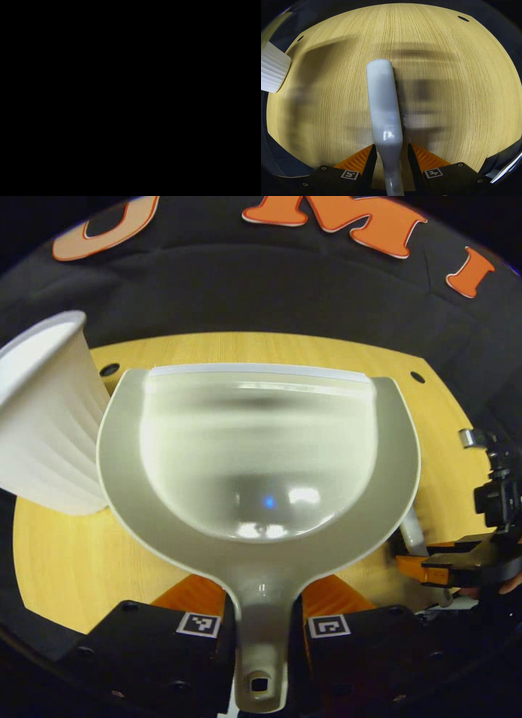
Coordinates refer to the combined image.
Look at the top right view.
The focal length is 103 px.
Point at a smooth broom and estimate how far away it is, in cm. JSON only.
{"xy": [384, 104], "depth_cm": 11.7}
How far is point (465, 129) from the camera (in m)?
0.133
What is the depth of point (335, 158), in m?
0.149
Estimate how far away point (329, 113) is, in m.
0.165
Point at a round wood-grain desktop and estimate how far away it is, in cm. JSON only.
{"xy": [455, 88], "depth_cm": 14.7}
